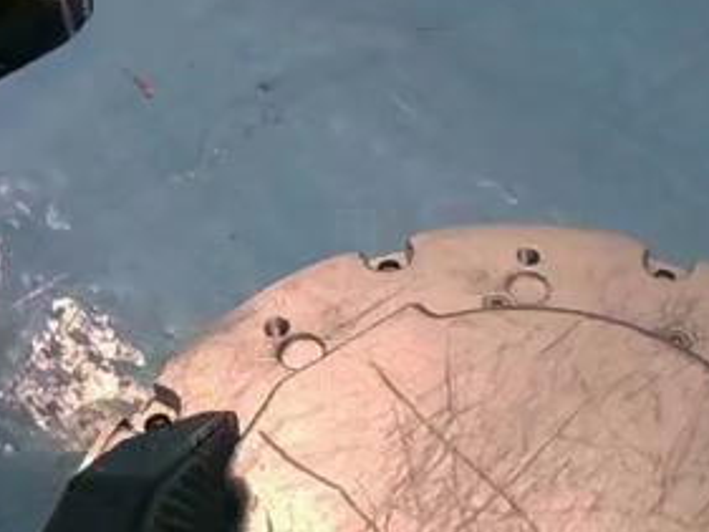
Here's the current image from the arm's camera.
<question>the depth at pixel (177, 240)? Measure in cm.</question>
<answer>About 18.3 cm from the camera.</answer>
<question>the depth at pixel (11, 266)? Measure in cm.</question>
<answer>About 18.2 cm from the camera.</answer>
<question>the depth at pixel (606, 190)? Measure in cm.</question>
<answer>About 18.4 cm from the camera.</answer>
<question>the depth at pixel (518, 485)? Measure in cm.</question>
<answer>About 9.3 cm from the camera.</answer>
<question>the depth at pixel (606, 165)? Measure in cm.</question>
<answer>About 18.9 cm from the camera.</answer>
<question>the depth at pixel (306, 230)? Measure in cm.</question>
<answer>About 18.2 cm from the camera.</answer>
